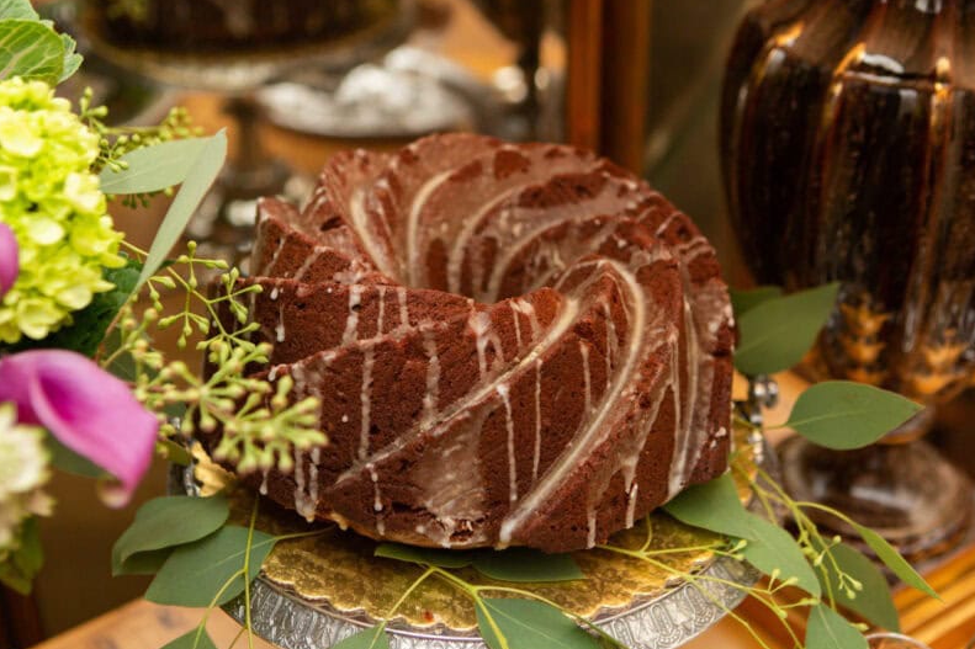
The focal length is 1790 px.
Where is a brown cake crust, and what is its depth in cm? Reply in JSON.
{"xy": [494, 346], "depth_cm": 88.4}
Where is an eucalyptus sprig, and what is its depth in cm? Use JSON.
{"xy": [222, 376], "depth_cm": 81.2}
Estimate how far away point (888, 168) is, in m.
1.017
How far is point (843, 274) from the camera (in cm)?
106.5
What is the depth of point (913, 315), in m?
1.058
